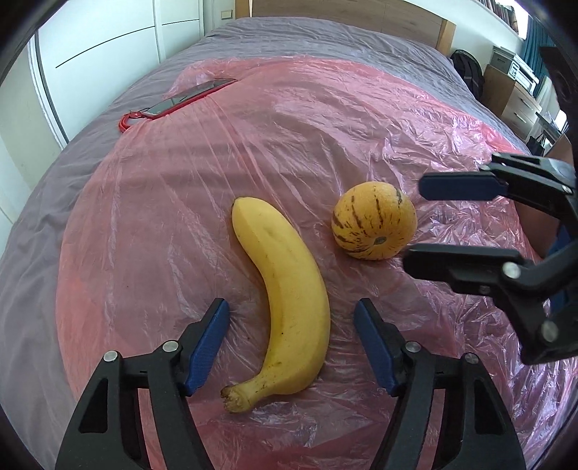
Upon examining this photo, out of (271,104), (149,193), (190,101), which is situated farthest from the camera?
(190,101)

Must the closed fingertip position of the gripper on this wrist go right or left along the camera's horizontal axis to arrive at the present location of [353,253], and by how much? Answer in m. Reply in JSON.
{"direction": "right", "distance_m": 0.039}

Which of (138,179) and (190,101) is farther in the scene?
(190,101)

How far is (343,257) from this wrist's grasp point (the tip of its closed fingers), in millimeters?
44

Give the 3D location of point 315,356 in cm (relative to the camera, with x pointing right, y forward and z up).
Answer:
(1.2, 9.4, -5.2)

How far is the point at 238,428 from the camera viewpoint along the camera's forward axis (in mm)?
74

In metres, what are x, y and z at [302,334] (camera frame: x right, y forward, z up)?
(0.006, 0.096, -0.042)

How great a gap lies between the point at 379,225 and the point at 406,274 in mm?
46

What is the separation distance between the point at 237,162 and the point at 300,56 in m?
0.335

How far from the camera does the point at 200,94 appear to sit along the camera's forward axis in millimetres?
265

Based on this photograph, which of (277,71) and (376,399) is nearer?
(376,399)

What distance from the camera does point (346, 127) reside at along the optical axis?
18.5cm

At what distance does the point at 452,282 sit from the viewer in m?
0.071

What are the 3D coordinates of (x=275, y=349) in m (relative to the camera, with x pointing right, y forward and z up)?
(-0.007, 0.094, -0.048)

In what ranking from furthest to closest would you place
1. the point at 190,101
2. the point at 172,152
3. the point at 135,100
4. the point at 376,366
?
the point at 135,100
the point at 190,101
the point at 172,152
the point at 376,366

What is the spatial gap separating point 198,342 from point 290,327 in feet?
0.140

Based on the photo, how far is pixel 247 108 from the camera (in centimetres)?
20.1

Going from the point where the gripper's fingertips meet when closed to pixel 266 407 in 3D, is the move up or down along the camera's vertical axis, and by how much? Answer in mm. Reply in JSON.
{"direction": "down", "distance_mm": 41}

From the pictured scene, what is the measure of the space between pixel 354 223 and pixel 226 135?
0.452ft

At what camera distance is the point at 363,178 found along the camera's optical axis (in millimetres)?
158

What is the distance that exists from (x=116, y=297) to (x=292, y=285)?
0.109 m

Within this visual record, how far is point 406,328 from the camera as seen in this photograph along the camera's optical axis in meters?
0.115

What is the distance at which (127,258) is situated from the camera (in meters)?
0.117

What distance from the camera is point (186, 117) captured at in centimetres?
20.1

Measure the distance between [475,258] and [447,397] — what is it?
5.5cm

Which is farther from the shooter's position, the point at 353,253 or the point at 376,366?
the point at 353,253

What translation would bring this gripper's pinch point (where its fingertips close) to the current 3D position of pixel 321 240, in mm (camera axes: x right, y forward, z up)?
(21, 12, 37)
